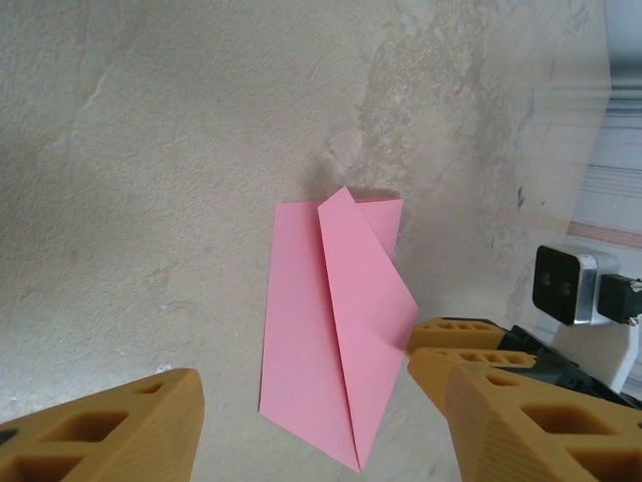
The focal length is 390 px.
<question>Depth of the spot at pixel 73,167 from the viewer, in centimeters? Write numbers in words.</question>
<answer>eleven centimetres</answer>
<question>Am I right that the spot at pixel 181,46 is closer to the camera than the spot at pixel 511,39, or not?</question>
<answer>yes</answer>
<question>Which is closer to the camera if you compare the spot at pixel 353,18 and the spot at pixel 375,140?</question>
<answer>the spot at pixel 353,18</answer>
